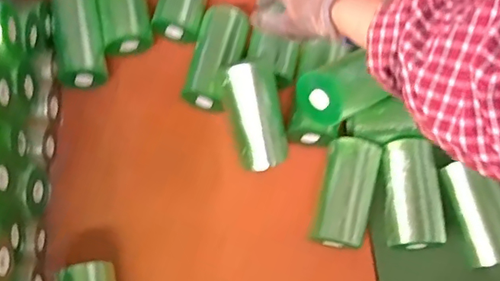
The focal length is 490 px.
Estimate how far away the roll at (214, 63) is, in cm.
61.0
